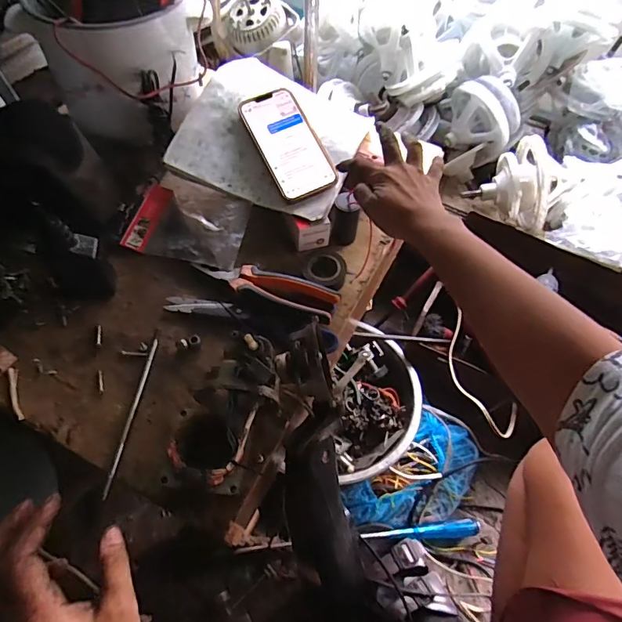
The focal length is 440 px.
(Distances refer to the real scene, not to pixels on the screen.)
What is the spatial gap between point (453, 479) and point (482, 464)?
7.6 cm

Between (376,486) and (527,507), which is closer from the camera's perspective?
(527,507)

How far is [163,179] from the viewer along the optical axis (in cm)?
64.9

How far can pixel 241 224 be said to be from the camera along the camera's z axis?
1.863 ft

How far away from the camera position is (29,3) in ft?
1.829

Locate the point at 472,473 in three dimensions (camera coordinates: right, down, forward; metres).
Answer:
(0.272, 0.273, 0.737)

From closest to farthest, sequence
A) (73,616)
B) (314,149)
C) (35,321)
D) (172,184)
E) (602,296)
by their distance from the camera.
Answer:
1. (73,616)
2. (35,321)
3. (314,149)
4. (172,184)
5. (602,296)

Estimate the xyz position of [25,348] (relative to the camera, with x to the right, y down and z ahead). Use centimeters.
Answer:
(-32.5, 4.3, 49.9)

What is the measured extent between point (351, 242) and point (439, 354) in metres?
0.283

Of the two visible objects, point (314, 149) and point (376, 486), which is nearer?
point (314, 149)

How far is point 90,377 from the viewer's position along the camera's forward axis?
48.1 cm

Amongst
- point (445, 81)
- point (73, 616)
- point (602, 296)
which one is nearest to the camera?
point (73, 616)

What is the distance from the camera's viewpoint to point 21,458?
770 millimetres

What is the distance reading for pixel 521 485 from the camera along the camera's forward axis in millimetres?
509

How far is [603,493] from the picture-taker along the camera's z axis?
25.4 cm

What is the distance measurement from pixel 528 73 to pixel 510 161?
23.8 cm

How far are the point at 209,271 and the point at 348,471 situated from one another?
1.225ft

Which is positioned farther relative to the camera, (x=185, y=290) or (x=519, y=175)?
(x=519, y=175)

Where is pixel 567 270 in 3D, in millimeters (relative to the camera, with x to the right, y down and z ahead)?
(439, -69, 751)

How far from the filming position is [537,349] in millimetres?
326

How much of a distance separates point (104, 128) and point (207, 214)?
0.250 meters

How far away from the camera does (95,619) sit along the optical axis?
292 millimetres

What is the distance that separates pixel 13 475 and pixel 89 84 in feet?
2.128
